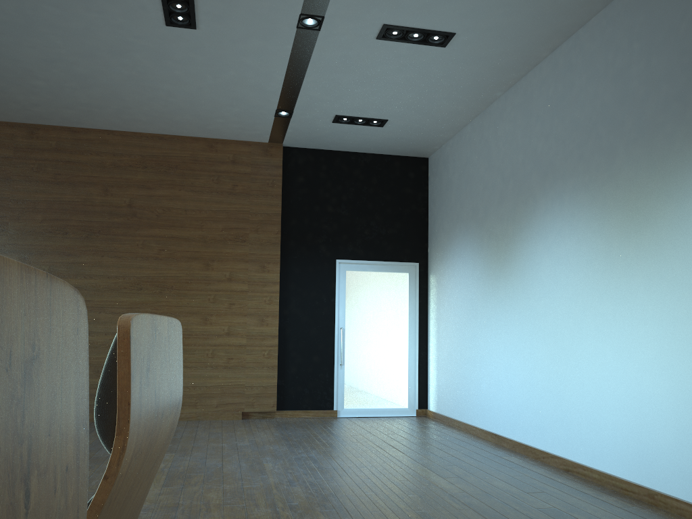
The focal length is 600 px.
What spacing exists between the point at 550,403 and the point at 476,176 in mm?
2921

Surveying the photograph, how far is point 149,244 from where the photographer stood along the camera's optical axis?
7722mm

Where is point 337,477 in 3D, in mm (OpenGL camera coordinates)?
(-66, -1483, -4665)

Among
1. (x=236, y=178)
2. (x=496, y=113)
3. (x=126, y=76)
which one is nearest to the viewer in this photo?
(x=126, y=76)

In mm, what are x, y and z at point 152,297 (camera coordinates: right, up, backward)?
(-2483, -135, -7677)

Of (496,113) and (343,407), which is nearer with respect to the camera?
(496,113)

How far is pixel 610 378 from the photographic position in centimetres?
452

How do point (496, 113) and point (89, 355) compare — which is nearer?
point (496, 113)

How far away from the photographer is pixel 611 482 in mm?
4416

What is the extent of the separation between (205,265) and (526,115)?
14.2 ft

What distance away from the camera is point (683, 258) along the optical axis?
12.6ft

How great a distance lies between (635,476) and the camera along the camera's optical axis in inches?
166

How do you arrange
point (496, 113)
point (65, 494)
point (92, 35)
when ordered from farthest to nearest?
point (496, 113)
point (92, 35)
point (65, 494)

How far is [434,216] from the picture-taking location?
331 inches

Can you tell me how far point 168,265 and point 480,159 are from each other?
13.5 feet

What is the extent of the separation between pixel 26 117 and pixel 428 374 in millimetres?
6164

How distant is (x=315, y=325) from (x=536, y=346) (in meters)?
3.40

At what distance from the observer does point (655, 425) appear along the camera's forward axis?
4.04 metres

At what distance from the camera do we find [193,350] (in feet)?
25.4

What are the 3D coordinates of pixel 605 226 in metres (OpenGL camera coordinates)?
(2.01, 0.47, -4.63)

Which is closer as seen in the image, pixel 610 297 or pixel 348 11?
pixel 610 297

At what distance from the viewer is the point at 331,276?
829 centimetres

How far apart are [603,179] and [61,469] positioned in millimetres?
4938
